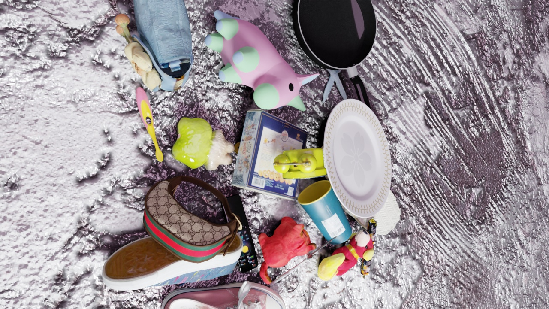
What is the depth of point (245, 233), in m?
0.748
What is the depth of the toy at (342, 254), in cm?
83.3
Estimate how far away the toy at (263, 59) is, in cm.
74.4
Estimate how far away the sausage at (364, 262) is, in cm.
87.3
